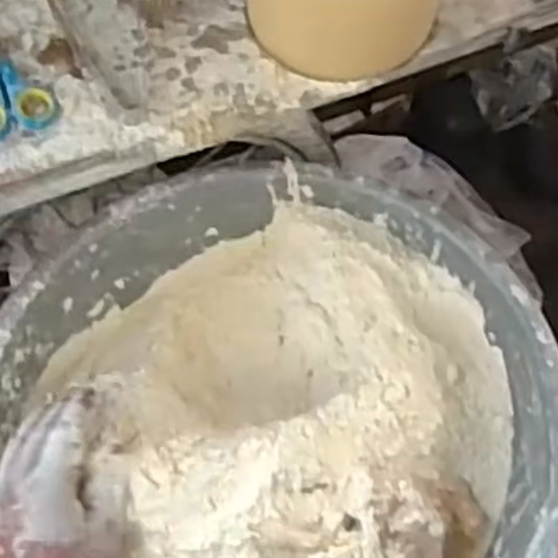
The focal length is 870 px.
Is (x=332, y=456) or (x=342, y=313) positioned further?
(x=342, y=313)

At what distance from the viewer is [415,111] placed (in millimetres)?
1397

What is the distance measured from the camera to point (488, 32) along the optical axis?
26.55 inches

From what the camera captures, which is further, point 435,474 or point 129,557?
point 435,474

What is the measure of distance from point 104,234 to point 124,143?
0.132 meters

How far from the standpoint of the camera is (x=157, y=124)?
619 millimetres

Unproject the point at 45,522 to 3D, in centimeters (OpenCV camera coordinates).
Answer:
(-14.3, 14.9, 53.1)

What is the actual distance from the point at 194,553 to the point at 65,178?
27.2cm

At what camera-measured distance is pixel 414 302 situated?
2.371 ft

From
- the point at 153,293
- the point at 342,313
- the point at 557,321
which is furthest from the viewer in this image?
the point at 557,321

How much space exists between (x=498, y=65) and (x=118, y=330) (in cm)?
83.7

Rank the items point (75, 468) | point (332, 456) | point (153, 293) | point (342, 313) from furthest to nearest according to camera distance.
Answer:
point (153, 293), point (342, 313), point (332, 456), point (75, 468)

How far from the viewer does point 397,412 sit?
0.650 meters

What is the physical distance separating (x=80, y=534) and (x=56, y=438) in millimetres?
65

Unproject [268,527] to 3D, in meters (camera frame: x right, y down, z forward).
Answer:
(-0.007, 0.163, 0.577)

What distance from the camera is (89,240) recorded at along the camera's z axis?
71.6cm

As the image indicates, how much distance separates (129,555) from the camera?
57.5 centimetres

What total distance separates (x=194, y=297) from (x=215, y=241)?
56 millimetres

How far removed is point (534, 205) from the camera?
1373 mm

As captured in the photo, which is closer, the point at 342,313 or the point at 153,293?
the point at 342,313

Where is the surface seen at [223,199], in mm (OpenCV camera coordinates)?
(-49, -69, 756)

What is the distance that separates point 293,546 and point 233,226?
307mm

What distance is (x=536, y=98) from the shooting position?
139.4 centimetres
